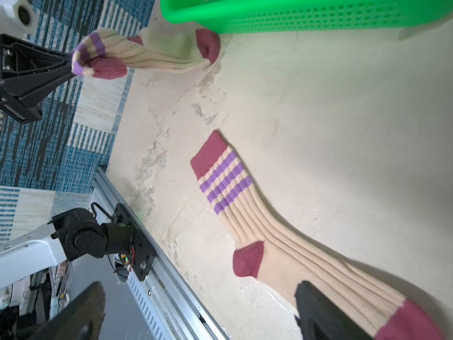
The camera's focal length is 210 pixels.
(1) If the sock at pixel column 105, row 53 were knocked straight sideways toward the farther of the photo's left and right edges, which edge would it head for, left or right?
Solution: right
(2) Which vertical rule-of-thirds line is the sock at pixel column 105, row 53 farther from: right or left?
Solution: right
